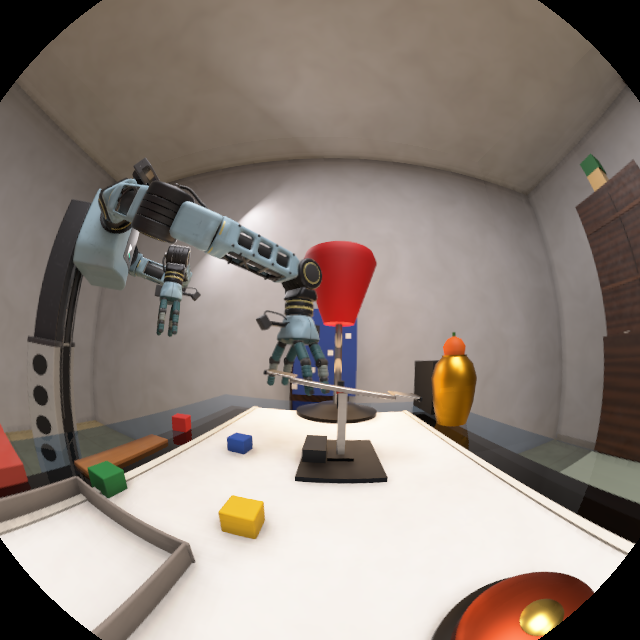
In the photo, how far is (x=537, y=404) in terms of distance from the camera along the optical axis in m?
1.393

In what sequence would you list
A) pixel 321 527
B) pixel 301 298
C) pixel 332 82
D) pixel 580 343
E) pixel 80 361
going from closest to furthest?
pixel 321 527
pixel 301 298
pixel 332 82
pixel 580 343
pixel 80 361

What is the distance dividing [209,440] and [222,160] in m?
2.481

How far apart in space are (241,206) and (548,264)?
3.210 meters

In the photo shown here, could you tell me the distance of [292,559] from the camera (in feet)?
0.395

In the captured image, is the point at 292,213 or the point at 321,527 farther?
the point at 292,213

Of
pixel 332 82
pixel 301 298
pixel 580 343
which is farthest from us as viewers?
pixel 580 343

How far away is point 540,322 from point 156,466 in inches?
105.31

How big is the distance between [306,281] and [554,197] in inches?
116.05

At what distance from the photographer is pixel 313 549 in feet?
0.445

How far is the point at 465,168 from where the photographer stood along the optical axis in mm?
1719

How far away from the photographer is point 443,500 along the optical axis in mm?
194

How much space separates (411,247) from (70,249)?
1990 mm

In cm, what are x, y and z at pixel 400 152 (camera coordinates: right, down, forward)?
(76.2, -158.5, 172.0)

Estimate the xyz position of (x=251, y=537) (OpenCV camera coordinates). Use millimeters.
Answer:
(-63, 201, 142)

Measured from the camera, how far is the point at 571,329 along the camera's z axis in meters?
1.329

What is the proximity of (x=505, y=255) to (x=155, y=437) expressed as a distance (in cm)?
257.5

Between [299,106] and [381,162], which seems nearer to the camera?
[299,106]

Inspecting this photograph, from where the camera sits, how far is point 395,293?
1.637 m

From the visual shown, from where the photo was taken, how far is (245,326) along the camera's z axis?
5.427ft

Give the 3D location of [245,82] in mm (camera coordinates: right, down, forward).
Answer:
(-547, -1744, 1008)

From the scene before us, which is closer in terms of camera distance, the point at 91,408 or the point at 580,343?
the point at 580,343

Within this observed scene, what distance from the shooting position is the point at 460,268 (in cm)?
164.4
